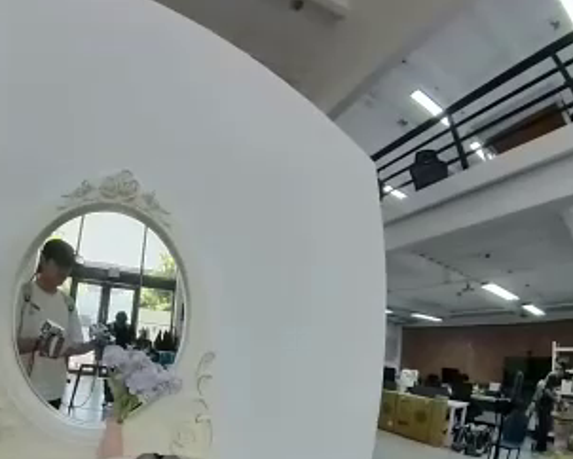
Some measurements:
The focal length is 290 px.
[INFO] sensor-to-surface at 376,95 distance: 469.2 centimeters
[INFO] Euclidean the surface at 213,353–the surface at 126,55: 99.2 centimeters
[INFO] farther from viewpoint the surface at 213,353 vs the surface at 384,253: the surface at 384,253
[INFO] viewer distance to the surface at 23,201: 52.2 centimeters
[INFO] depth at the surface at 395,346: 629.8 centimeters
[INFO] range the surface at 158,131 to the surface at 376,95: 460.1 centimeters
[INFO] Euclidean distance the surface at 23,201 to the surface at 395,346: 701.4 centimeters
